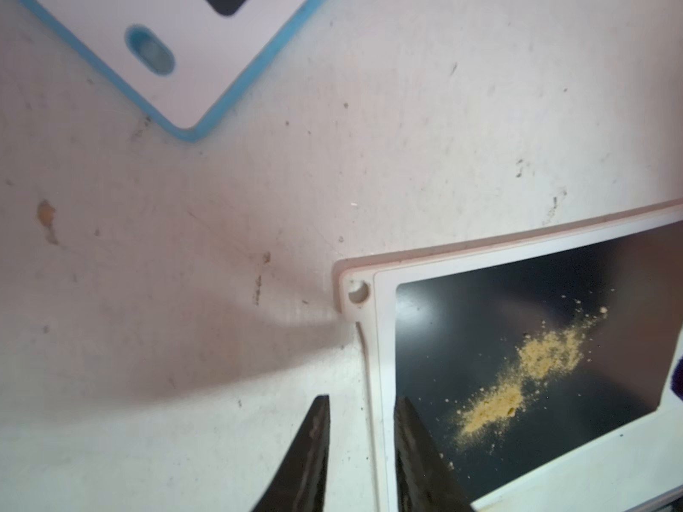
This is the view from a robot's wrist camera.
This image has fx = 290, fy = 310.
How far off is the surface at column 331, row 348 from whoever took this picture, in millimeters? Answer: 112 mm
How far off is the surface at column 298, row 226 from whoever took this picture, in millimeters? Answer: 95 mm
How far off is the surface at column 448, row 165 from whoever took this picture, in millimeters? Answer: 102 mm
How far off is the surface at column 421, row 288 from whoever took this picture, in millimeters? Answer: 113 mm
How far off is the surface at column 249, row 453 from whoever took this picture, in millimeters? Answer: 115 mm
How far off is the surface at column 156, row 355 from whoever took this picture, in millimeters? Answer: 96 mm
